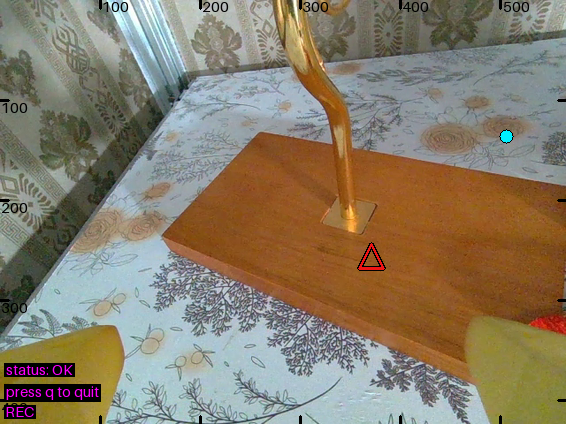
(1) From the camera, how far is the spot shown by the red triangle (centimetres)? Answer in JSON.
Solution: {"result_cm": 18.2}
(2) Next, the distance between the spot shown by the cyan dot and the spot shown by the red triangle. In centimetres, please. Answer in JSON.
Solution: {"result_cm": 15.8}
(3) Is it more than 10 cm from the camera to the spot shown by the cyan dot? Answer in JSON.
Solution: {"result": true}
